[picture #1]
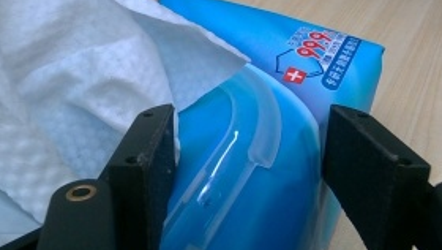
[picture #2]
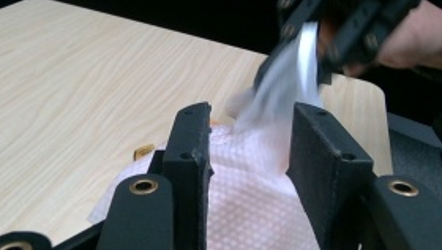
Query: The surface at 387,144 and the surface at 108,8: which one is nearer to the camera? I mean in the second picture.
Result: the surface at 387,144
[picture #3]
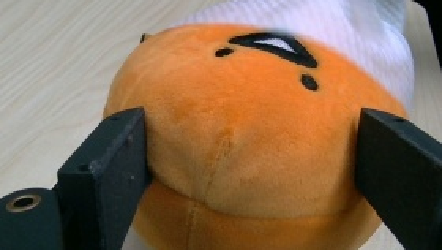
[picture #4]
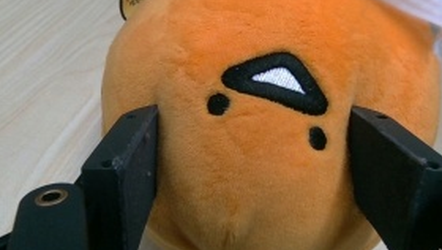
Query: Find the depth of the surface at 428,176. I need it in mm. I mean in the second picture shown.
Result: 1314 mm
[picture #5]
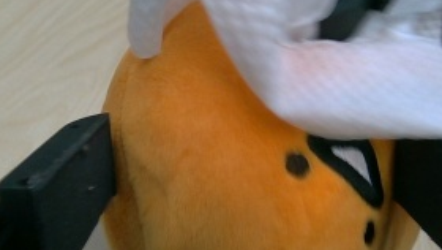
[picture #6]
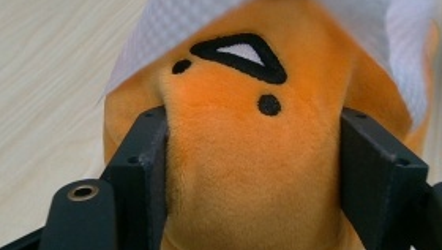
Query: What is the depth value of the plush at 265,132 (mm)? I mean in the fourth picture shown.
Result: 83 mm
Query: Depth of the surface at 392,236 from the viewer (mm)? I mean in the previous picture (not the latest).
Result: 90 mm
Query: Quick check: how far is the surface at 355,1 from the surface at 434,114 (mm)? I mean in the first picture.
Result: 120 mm
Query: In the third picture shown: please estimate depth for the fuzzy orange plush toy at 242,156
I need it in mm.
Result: 87 mm
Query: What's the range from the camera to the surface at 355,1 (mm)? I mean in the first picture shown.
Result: 263 mm
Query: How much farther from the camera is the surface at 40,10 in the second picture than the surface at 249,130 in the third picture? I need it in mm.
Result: 444 mm
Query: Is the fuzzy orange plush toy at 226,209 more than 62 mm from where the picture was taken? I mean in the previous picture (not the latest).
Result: yes
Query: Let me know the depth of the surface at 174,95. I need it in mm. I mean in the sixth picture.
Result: 92 mm
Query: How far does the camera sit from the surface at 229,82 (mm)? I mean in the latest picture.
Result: 90 mm
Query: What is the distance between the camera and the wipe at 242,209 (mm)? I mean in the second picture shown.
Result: 179 mm
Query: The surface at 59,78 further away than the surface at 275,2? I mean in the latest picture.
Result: yes
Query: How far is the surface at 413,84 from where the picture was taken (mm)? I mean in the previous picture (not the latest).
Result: 77 mm
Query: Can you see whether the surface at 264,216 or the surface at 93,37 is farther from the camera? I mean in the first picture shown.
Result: the surface at 93,37
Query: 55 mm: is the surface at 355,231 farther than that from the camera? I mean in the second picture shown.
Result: yes
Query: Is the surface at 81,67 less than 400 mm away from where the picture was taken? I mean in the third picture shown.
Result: yes
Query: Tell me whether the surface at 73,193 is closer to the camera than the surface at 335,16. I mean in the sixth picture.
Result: yes
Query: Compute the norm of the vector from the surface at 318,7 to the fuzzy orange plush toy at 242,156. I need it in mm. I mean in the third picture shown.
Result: 87 mm
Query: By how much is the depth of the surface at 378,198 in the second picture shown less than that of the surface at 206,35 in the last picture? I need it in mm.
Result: 26 mm
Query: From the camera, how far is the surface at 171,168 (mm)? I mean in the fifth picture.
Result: 78 mm
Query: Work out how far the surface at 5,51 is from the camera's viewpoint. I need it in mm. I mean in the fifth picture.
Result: 233 mm
